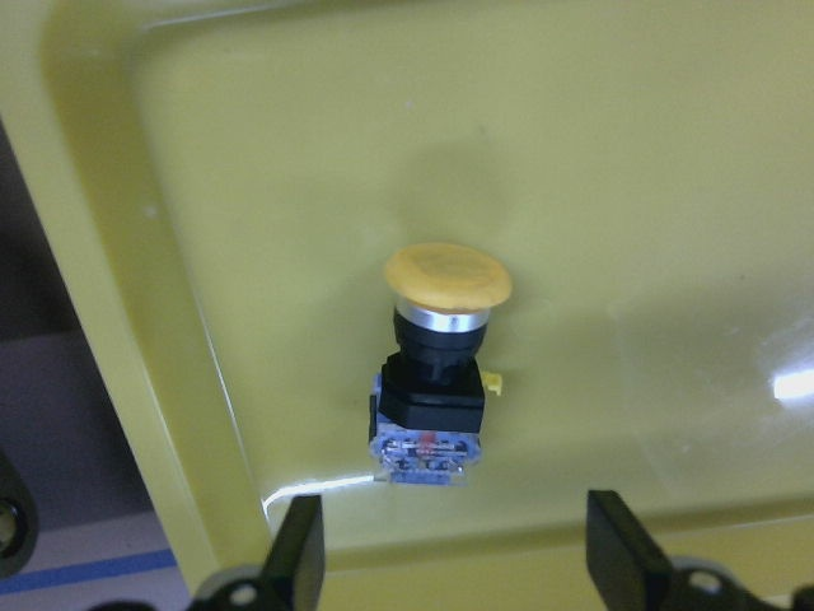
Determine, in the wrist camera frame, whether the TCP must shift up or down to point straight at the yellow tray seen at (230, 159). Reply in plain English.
The answer is up.

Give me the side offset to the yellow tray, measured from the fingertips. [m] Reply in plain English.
Close to 0.067 m to the left.

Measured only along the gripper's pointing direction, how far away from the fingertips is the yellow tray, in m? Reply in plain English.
0.034 m in the pointing direction.

